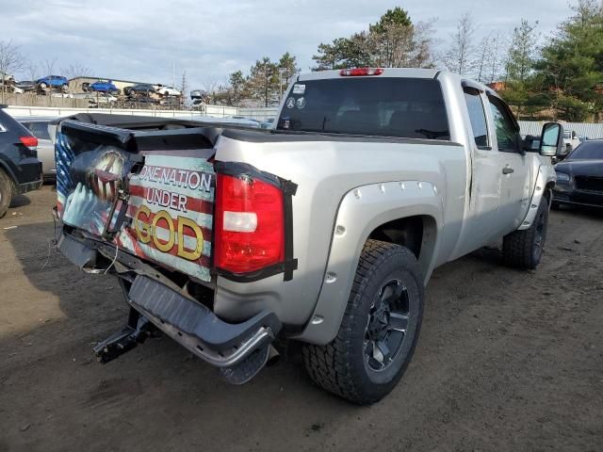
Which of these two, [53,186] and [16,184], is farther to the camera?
[53,186]

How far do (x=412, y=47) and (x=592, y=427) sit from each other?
3869cm

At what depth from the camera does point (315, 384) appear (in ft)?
9.71

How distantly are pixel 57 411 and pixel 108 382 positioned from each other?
13.7 inches

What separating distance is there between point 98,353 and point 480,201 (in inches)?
117

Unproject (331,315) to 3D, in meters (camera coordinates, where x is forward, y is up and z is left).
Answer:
(2.38, -0.45, -0.15)

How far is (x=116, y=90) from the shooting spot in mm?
40750

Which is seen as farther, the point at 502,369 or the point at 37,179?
the point at 37,179

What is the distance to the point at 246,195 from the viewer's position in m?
1.99

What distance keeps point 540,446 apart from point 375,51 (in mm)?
39973

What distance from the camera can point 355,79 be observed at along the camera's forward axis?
163 inches

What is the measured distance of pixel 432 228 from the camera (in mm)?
3191

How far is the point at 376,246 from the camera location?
273cm

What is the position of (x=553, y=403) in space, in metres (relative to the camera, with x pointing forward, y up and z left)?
(2.88, -1.06, -1.50)

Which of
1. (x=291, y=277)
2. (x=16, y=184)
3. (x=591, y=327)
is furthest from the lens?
(x=16, y=184)

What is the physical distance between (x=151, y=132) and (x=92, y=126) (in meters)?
0.56

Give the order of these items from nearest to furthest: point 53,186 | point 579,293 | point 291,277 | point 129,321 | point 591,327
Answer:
point 291,277 < point 129,321 < point 591,327 < point 579,293 < point 53,186

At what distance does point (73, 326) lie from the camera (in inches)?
147

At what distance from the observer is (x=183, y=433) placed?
2.54 m

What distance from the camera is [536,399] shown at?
291cm

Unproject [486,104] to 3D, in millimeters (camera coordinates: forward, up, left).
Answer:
(4172, 1057, -1604)

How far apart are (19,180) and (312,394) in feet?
22.4

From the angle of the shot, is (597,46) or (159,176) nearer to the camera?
(159,176)
